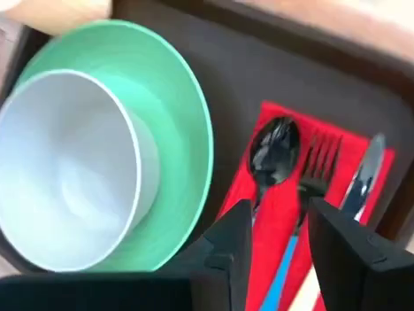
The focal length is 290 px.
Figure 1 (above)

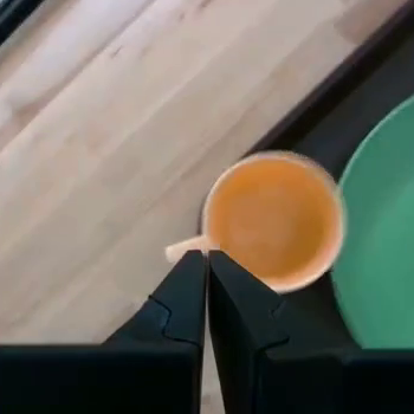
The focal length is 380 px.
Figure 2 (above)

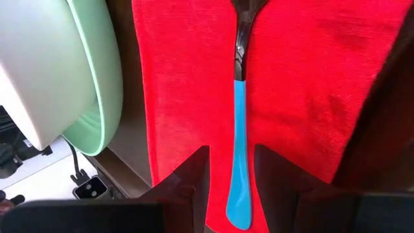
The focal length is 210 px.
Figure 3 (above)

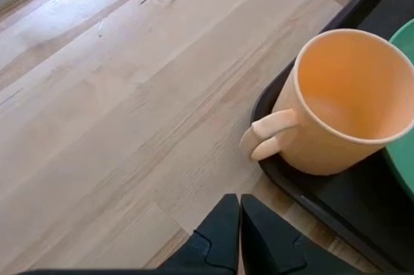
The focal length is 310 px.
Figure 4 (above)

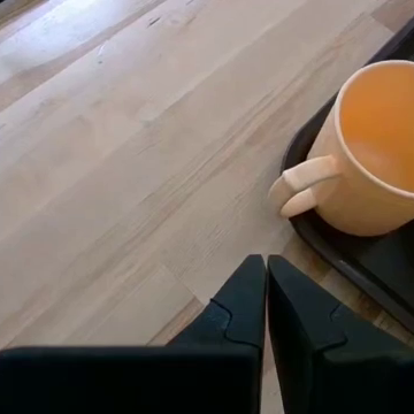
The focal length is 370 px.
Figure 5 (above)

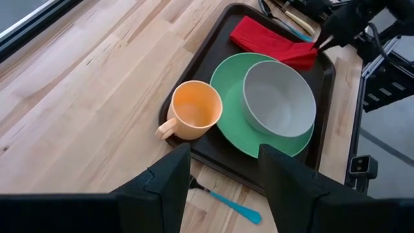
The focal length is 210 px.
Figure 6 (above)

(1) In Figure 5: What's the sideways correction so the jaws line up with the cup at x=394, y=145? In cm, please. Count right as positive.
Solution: +10.4
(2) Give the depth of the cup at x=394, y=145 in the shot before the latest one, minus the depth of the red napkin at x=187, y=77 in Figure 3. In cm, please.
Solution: 14.6
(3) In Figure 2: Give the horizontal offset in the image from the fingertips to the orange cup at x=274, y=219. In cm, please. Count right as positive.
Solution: +5.7
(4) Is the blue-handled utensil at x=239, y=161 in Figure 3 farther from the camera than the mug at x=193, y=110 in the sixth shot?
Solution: no
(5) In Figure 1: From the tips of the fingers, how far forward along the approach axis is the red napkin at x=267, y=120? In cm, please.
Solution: 15.6
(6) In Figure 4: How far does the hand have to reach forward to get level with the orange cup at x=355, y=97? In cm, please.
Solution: 16.3
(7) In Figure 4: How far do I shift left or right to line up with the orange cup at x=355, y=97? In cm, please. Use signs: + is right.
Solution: +10.8
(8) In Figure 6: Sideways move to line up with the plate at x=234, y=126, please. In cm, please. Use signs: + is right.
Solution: +4.3
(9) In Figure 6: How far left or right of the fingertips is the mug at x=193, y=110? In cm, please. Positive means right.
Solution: -4.2
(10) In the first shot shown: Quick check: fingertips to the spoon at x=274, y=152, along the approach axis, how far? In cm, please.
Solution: 13.0
